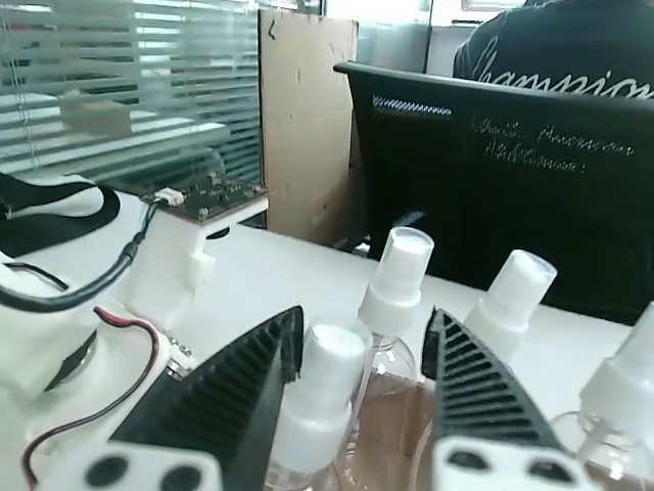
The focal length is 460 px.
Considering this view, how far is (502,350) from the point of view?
18.5cm

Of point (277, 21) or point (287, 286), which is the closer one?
point (287, 286)

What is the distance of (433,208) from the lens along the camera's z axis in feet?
2.023

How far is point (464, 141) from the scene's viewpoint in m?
0.515

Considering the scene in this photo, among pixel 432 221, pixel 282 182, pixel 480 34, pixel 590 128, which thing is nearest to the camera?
pixel 590 128

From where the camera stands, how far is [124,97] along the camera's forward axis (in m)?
1.013

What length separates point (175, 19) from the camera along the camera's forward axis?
42.19 inches

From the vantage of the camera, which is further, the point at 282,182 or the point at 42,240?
the point at 282,182

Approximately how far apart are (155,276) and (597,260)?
0.518 meters

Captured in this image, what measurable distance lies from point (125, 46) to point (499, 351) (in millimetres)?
1041

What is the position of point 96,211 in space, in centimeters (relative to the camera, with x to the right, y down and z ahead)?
(-31.9, -4.2, 66.0)

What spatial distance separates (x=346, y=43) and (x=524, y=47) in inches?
25.13

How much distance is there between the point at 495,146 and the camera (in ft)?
1.634

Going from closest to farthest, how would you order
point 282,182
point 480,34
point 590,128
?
point 590,128
point 480,34
point 282,182

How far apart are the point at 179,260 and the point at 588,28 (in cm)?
80.0

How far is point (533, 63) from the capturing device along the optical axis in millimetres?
777

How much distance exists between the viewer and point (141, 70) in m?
1.030

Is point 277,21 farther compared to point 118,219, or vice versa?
point 277,21

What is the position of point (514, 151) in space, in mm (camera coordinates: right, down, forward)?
(204, -94, 491)

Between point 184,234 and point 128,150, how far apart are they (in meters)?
0.992

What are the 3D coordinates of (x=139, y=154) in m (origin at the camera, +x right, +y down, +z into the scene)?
(-0.419, -0.198, 1.072)

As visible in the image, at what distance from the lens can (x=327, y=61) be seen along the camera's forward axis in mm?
1267

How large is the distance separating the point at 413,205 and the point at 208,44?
0.799 meters
